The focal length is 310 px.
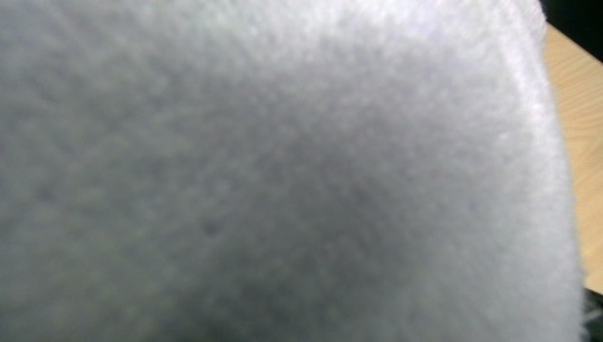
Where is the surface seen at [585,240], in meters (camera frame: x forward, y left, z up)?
(0.318, -0.294, -0.071)

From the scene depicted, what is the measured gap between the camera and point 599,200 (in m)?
0.352

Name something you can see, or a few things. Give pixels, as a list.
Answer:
- white towel (285, 171)

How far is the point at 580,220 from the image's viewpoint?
33.1cm

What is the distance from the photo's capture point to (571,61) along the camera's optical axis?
510 mm

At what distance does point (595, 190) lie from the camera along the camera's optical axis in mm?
359

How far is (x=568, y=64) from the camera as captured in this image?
505 millimetres

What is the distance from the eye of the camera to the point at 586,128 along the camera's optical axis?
0.420m

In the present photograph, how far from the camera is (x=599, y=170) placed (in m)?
0.379

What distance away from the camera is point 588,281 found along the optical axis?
292 mm
